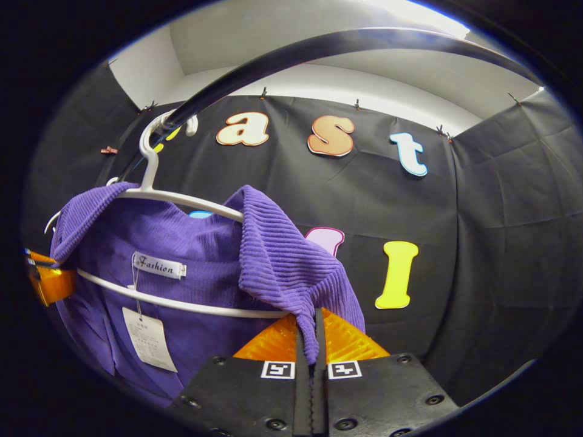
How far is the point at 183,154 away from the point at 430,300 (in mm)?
1263

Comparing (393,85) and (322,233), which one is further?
(393,85)

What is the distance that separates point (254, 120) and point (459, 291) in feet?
4.229

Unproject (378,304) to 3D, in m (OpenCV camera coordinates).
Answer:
(0.311, 0.356, 0.593)

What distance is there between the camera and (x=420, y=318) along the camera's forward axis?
579 mm

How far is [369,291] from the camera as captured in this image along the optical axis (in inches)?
23.80

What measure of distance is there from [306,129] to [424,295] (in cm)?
93.9

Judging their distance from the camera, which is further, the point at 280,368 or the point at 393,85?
the point at 393,85

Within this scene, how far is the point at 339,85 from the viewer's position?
1227 mm

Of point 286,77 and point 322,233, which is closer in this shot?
point 322,233

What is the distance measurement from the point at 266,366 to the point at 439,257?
88.5 centimetres

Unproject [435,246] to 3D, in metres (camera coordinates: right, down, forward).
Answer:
(0.612, 0.132, 0.659)

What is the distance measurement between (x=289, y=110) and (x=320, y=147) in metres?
0.290

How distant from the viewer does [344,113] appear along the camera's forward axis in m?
0.793

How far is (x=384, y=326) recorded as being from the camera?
1.862 ft

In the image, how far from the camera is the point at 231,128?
2.418 feet

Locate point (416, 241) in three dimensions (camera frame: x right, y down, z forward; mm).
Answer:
(496, 105, 658)

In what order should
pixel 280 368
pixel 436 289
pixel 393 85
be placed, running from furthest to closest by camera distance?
pixel 393 85 → pixel 436 289 → pixel 280 368

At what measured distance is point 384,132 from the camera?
77.4cm

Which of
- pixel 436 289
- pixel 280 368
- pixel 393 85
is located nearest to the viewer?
pixel 280 368

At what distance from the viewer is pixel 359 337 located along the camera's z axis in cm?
8.7

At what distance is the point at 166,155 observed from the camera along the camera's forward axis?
0.695 meters

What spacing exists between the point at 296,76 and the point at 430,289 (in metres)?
1.984
